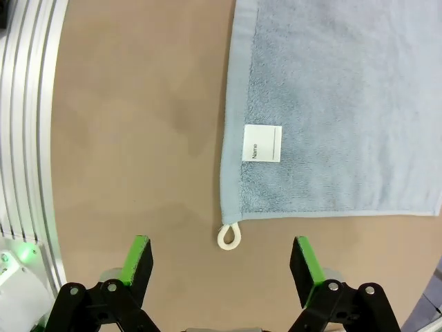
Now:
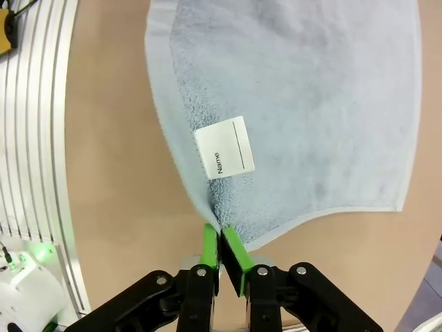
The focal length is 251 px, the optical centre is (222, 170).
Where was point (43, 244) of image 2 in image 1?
[27, 244]
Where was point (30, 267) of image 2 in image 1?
[13, 268]
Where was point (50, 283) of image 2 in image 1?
[34, 285]
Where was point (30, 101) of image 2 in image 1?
[15, 86]
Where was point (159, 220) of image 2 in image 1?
[159, 228]
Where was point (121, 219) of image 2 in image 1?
[114, 225]
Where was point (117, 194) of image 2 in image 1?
[110, 195]
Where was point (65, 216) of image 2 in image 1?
[51, 214]
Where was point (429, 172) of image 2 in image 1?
out of view
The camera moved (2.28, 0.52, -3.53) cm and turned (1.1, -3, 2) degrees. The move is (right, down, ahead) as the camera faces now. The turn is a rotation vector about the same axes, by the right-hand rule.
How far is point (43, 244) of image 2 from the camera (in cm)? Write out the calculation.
Match in image 1: (27, 244)
Lens distortion: too large to triangulate
Depth ≈ 38.6 cm
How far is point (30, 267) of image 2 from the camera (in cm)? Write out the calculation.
Match in image 1: (13, 268)
Lens distortion: too large to triangulate
Depth ≈ 36.2 cm
